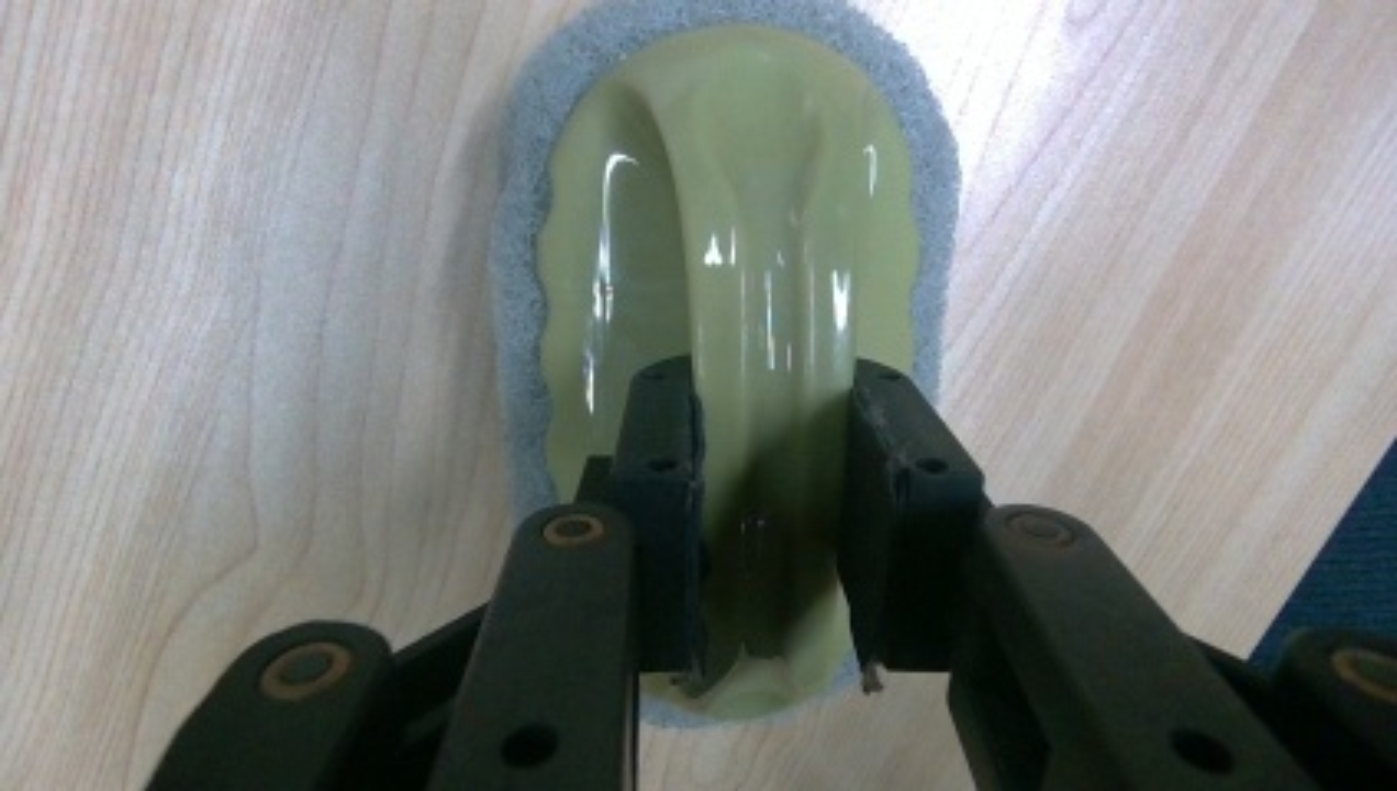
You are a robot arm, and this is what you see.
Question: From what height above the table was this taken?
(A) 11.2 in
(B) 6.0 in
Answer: B

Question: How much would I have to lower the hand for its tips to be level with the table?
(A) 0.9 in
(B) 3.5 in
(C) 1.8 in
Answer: C

